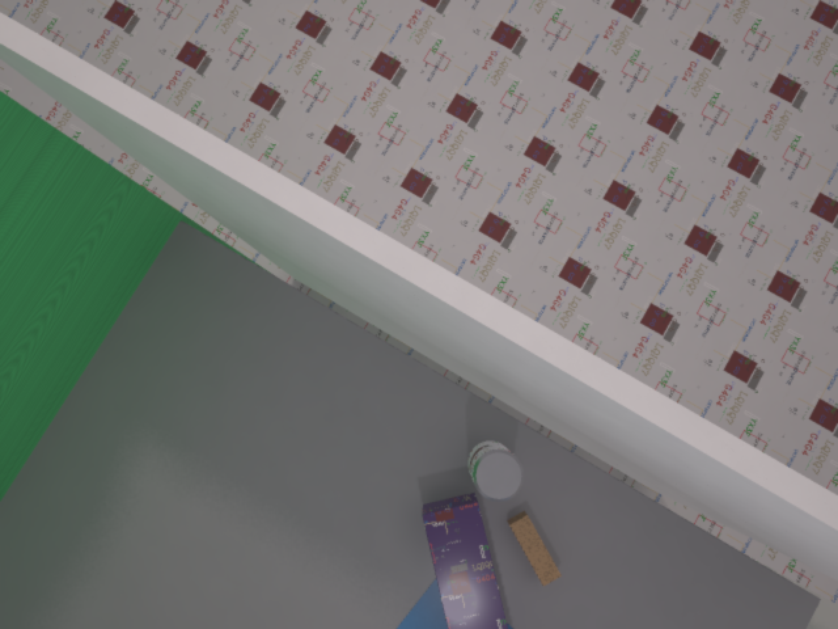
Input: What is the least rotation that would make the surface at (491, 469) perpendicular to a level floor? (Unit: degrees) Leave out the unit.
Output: 90
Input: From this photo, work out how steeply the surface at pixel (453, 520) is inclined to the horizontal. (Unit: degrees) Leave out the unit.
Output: 0
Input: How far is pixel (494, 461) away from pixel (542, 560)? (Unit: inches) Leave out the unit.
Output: 7.4
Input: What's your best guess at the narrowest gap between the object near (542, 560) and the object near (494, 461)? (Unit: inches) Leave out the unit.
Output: 2.0
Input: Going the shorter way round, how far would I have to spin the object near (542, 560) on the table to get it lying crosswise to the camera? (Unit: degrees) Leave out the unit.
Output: 61
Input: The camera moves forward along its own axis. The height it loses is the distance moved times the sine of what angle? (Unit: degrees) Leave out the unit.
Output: 84
